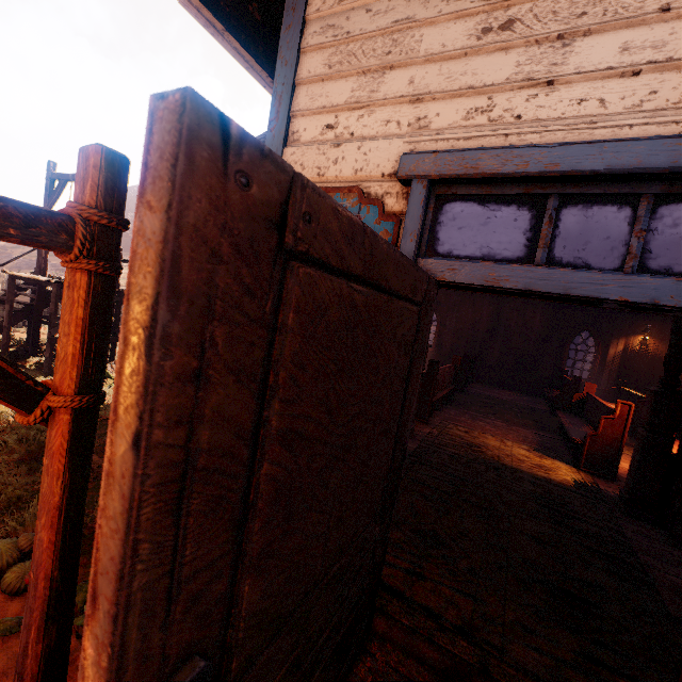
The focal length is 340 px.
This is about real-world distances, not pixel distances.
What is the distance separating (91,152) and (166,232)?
146cm

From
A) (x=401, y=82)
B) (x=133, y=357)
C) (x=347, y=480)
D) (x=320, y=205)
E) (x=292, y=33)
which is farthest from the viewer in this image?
(x=292, y=33)

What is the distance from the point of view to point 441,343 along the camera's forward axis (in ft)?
50.9

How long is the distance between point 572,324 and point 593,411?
742cm

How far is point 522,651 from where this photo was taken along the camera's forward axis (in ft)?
7.12

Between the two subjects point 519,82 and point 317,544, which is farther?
point 519,82

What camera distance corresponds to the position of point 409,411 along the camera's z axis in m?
1.88

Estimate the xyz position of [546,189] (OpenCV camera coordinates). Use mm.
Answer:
(984, -728, 1636)

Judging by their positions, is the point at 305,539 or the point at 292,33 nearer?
the point at 305,539

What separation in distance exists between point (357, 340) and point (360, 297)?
0.14 metres

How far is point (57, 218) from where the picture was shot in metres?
1.38

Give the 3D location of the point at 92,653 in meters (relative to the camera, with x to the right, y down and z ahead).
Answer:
(-0.40, 0.51, 0.55)

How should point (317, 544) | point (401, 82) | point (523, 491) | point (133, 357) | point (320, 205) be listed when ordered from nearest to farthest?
point (133, 357)
point (320, 205)
point (317, 544)
point (401, 82)
point (523, 491)

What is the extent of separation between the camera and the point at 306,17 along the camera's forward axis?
2324mm

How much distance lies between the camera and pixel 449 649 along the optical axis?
210cm

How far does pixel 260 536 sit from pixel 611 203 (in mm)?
5403

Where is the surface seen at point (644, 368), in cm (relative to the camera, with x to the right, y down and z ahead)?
(1088, 98, 1224)

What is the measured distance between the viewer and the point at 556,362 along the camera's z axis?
1347 centimetres

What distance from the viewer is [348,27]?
2.17 meters

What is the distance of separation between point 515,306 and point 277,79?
14039 millimetres

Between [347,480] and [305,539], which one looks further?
[347,480]

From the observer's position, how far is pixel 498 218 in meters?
5.37

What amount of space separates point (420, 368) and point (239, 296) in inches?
57.4
